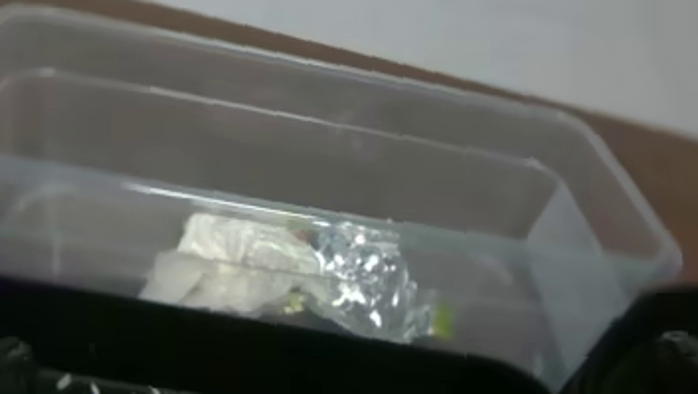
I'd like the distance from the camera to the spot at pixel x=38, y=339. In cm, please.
about 26.2 centimetres
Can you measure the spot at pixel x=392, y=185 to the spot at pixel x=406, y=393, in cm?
about 13.4 centimetres
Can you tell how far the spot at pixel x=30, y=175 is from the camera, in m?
about 0.222 metres
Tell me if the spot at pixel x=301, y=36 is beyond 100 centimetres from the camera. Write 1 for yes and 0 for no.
0
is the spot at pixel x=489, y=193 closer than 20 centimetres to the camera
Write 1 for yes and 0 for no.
0
